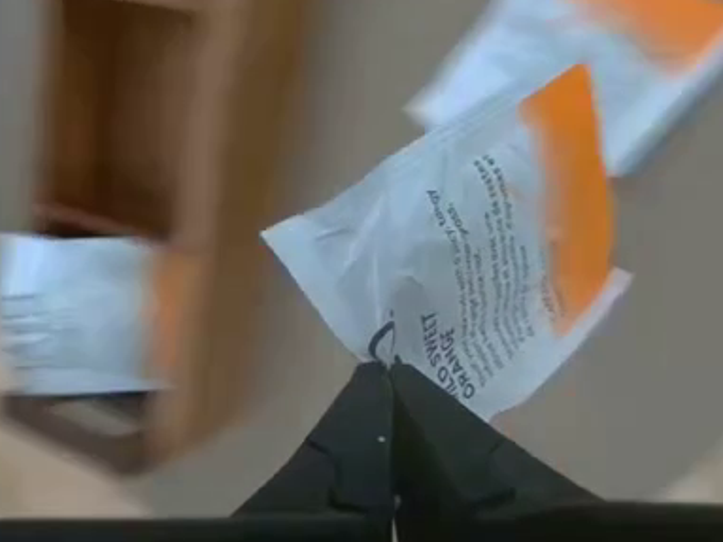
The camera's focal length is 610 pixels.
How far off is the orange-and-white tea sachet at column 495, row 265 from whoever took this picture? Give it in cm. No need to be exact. 12
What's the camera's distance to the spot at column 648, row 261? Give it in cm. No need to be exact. 20
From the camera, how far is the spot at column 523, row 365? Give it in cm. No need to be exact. 13
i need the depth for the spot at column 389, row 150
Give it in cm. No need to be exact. 22
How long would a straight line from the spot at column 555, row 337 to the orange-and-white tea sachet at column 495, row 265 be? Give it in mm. 27
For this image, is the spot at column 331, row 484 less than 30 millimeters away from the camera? Nope
